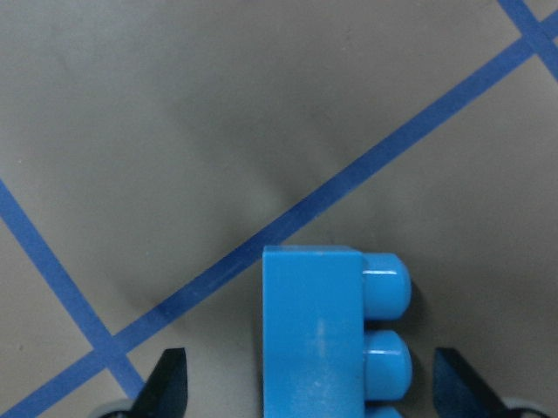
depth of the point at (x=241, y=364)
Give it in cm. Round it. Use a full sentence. The distance from the camera to the point at (x=241, y=364) is 18 cm.
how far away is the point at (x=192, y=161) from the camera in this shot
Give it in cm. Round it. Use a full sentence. The point at (x=192, y=161) is at a depth of 18 cm.
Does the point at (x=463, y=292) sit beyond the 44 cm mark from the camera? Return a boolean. False
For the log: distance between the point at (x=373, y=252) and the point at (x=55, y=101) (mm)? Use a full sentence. The point at (x=373, y=252) and the point at (x=55, y=101) are 158 mm apart.
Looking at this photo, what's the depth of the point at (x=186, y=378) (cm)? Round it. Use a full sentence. The point at (x=186, y=378) is at a depth of 15 cm.
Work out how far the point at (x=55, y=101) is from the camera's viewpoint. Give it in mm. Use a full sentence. The distance between the lens and the point at (x=55, y=101) is 181 mm.
